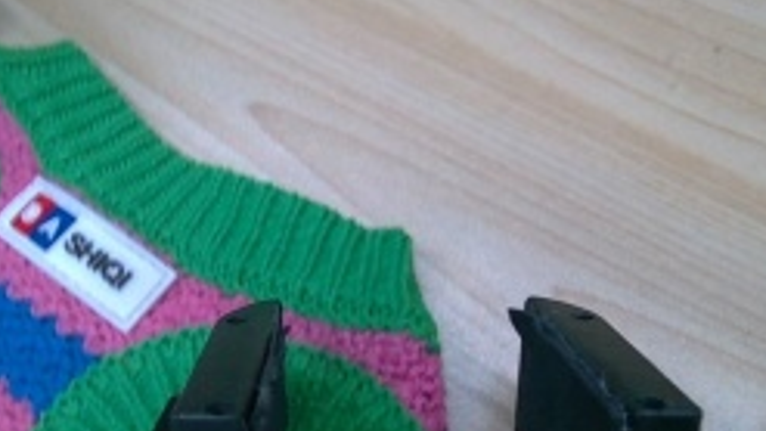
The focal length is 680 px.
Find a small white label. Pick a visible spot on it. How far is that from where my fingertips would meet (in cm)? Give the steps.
Where the fingertips would meet: at (399, 342), depth ≈ 11.2 cm
Small white label: at (75, 246), depth ≈ 12.6 cm
Ahead = object depth − fingertip depth = 12.6 − 11.2 = 1.4 cm
Right of the fingertips ≈ -6.0 cm
Down from the fingertips ≈ -1.7 cm
Distance = √(ahead² + right² + down²) = √(1.4² + (-6.0)² + (-1.7)²) = 6.4 cm
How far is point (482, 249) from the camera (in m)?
0.129
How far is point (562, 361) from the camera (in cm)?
8.0
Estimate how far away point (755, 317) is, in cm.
11.9
